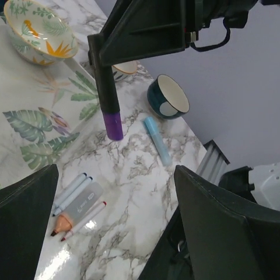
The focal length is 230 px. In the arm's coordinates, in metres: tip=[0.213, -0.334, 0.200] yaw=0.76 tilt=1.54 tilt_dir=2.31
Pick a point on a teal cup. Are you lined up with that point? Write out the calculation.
Teal cup: at (168, 98)
Going straight down, the gripper lands at: (23, 234)
Error right in the image ≈ 0.221 m
Error up in the image ≈ 0.325 m
Image right, in the arm's axes = (cos(yaw), sin(yaw)) = (cos(0.76), sin(0.76)) = (0.725, 0.689)
Image up, in the arm's axes = (-sin(yaw), cos(yaw)) = (-0.689, 0.725)
Move = error right × image right + error up × image up = 0.221 × (0.725, 0.689) + 0.325 × (-0.689, 0.725) = (-0.064, 0.388) m
Target = tip + move = (0.213, -0.334) + (-0.064, 0.388) = (0.149, 0.054) m
Distance to move = √((-0.064)² + 0.388²) = 0.393 m
Lined up (within 0.02 m)? 0.393 ≥ 0.02, so no
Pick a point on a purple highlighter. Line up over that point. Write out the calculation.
Purple highlighter: at (107, 99)
Going straight down, the gripper lands at: (23, 234)
Error right in the image ≈ 0.003 m
Error up in the image ≈ 0.091 m
Image right, in the arm's axes = (cos(yaw), sin(yaw)) = (cos(0.76), sin(0.76)) = (0.725, 0.689)
Image up, in the arm's axes = (-sin(yaw), cos(yaw)) = (-0.689, 0.725)
Move = error right × image right + error up × image up = 0.003 × (0.725, 0.689) + 0.091 × (-0.689, 0.725) = (-0.061, 0.068) m
Target = tip + move = (0.213, -0.334) + (-0.061, 0.068) = (0.152, -0.266) m
Distance to move = √((-0.061)² + 0.068²) = 0.091 m
Lined up before the move (within 0.02 m)? 0.091 ≥ 0.02, so no
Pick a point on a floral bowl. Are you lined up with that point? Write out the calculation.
Floral bowl: at (39, 35)
Going straight down, the gripper lands at: (23, 234)
Error right in the image ≈ -0.069 m (measured in the arm's xy plane; from this camera angle, the point appears right of the landing spot)
Error up in the image ≈ 0.326 m
Image right, in the arm's axes = (cos(yaw), sin(yaw)) = (cos(0.76), sin(0.76)) = (0.725, 0.689)
Image up, in the arm's axes = (-sin(yaw), cos(yaw)) = (-0.689, 0.725)
Move = error right × image right + error up × image up = -0.069 × (0.725, 0.689) + 0.326 × (-0.689, 0.725) = (-0.275, 0.189) m
Target = tip + move = (0.213, -0.334) + (-0.275, 0.189) = (-0.062, -0.145) m
Distance to move = √((-0.275)² + 0.189²) = 0.334 m
Lined up (within 0.02 m)? 0.334 ≥ 0.02, so no
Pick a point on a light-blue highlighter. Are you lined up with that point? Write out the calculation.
Light-blue highlighter: at (157, 140)
Going straight down, the gripper lands at: (23, 234)
Error right in the image ≈ 0.228 m
Error up in the image ≈ 0.237 m
Image right, in the arm's axes = (cos(yaw), sin(yaw)) = (cos(0.76), sin(0.76)) = (0.725, 0.689)
Image up, in the arm's axes = (-sin(yaw), cos(yaw)) = (-0.689, 0.725)
Move = error right × image right + error up × image up = 0.228 × (0.725, 0.689) + 0.237 × (-0.689, 0.725) = (0.002, 0.329) m
Target = tip + move = (0.213, -0.334) + (0.002, 0.329) = (0.215, -0.005) m
Distance to move = √(0.002² + 0.329²) = 0.329 m
Lined up (within 0.02 m)? 0.329 ≥ 0.02, so no
